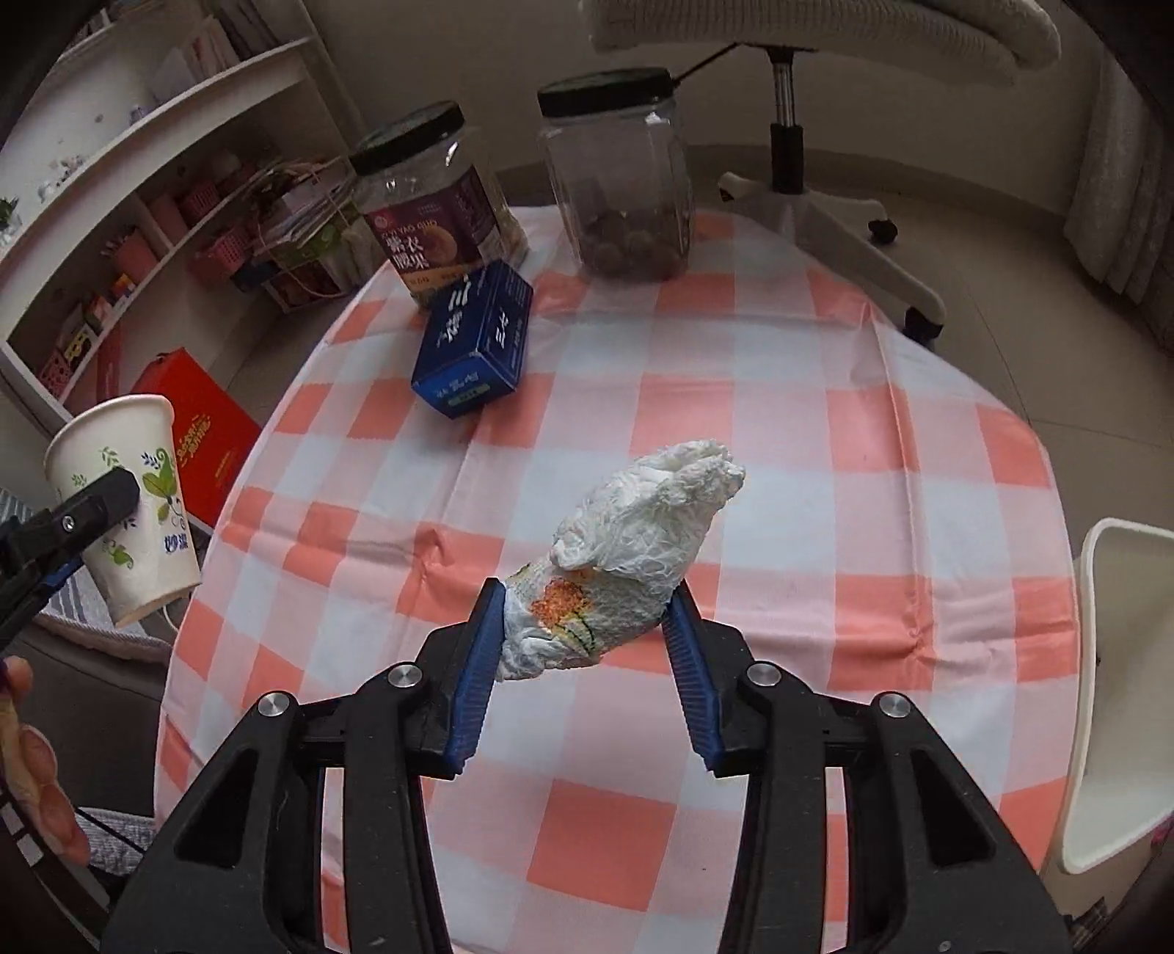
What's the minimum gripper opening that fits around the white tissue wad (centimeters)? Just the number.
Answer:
3.2
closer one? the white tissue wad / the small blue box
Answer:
white tissue wad
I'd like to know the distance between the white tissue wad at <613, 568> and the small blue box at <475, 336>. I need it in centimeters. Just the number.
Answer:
20.0
